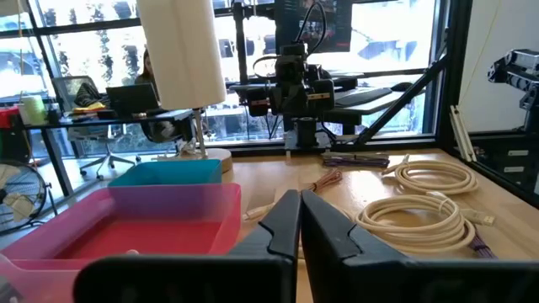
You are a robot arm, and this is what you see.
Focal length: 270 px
What's the distance from the claw tips to the pink bin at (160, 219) in cm? Answer: 44.0 cm
